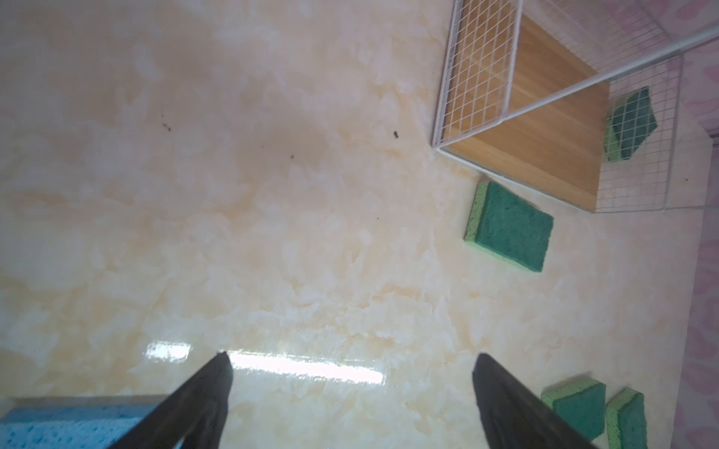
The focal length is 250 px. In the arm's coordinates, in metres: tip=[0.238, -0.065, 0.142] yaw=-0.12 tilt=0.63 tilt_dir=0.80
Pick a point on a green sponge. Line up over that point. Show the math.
Green sponge: pixel (507, 226)
Where the gripper would land: (290, 289)
Offset right in the image ≈ 0.241 m
Offset up in the image ≈ 0.048 m
Image right, in the arm's axes = (cos(yaw), sin(yaw)) = (cos(-0.12), sin(-0.12)) = (0.993, -0.120)
Image up, in the arm's axes = (-sin(yaw), cos(yaw)) = (0.120, 0.993)
Move = offset right × image right + offset up × image up = 0.241 × (0.993, -0.120) + 0.048 × (0.120, 0.993) = (0.245, 0.019) m
Goal = tip + move = (0.238, -0.065) + (0.245, 0.019) = (0.483, -0.046) m
Length of the move = √(0.245² + 0.019²) = 0.246 m
Lined up to begin with (within 0.02 m)? 0.246 ≥ 0.02, so no
